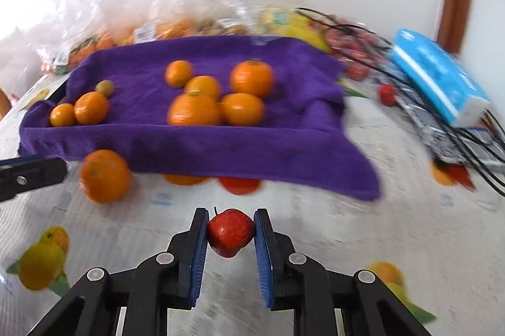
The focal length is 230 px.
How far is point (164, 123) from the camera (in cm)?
21.6
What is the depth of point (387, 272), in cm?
11.1
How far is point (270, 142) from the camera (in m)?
0.150
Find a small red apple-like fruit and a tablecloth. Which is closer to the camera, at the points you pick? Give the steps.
Small red apple-like fruit: at (230, 231), depth ~ 10.4 cm
Tablecloth: at (320, 220), depth ~ 14.4 cm
Compare the depths: 10.4 < 14.4
Closer: small red apple-like fruit
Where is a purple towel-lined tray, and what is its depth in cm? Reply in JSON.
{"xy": [227, 142], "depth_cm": 15.5}
